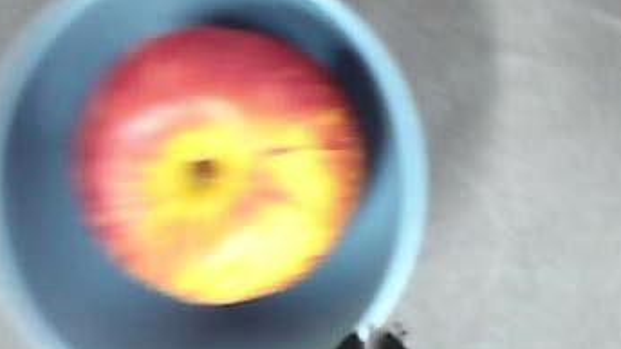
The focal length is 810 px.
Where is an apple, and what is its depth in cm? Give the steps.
Position in the image: (217, 165)
Endpoints: (87, 99), (342, 227)
Span in the image = sqrt((342 - 87)^2 + (227 - 99)^2) = 285 px
True span: about 7.8 cm
Depth = focal length * true span / span in the image = 810 * 7.8 / 285 = 22.2 cm
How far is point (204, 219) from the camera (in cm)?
20.8
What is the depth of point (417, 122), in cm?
25.9
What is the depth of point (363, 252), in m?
0.23
